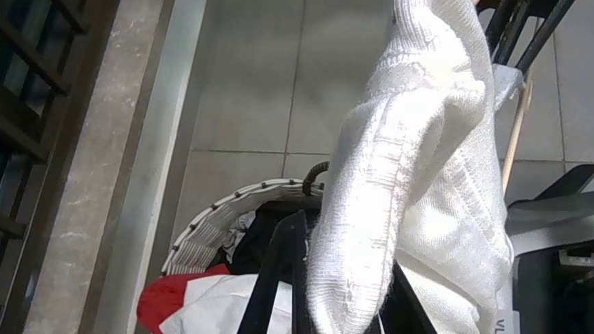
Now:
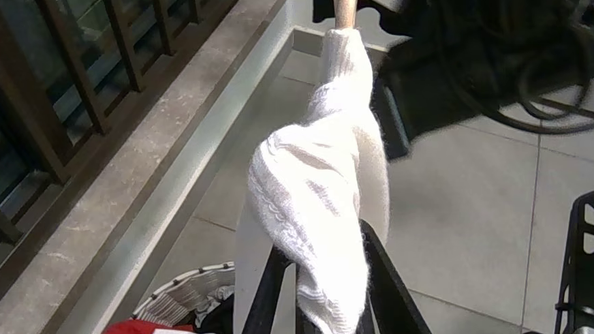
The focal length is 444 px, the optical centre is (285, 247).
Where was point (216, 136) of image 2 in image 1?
[185, 56]
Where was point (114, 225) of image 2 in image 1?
[113, 186]
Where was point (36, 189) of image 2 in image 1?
[22, 175]
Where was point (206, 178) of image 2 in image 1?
[191, 106]
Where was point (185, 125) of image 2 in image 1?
[147, 55]
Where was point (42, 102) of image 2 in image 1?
out of view
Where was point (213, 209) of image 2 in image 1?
[209, 136]
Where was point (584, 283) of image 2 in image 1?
out of view
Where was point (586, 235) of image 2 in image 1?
out of view
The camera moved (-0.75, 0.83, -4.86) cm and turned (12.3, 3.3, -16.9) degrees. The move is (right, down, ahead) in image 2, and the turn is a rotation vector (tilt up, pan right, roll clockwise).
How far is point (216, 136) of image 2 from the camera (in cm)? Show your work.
In image 1: (185, 56)
Lens distortion: small
With the camera's turn undone = (185, 56) rotated by (-12.3, -3.3, 16.9) degrees = (209, 136)
Parallax in x = 209 - 216 = -7 px, too small to triangulate
Estimated depth ≈ 113.9 cm
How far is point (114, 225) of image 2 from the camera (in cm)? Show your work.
In image 1: (113, 186)
Lens distortion: small
With the camera's turn undone = (113, 186) rotated by (-12.3, -3.3, 16.9) degrees = (98, 229)
Parallax in x = 98 - 114 = -16 px
Pixels from centre = 98 - 285 = -187 px
Depth = (focal length * move right - pixels from centre * move ahead) / parallax = (444 * (-0.75) - (-187) * (-4.86)) / (-16) = (-333 - 908.82) / (-16) = -1241.82 / (-16) = 77.6 cm
